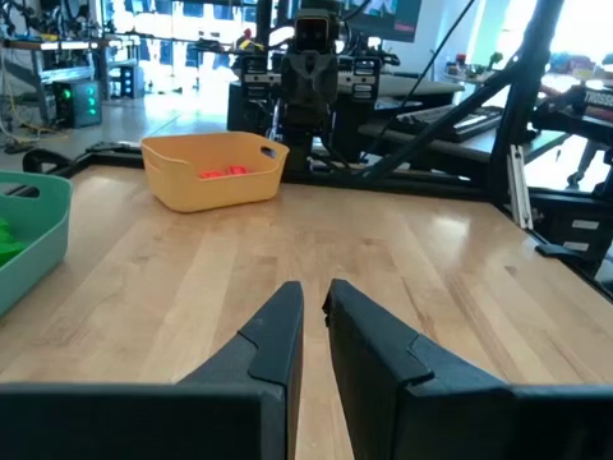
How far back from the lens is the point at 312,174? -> It's about 743 millimetres away.
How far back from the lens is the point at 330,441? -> It's about 262 millimetres away.
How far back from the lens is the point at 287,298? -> It's about 92 millimetres away.
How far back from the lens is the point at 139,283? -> It's about 399 millimetres away.
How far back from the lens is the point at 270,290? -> It's about 417 millimetres away.
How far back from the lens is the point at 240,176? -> It's about 584 millimetres away.
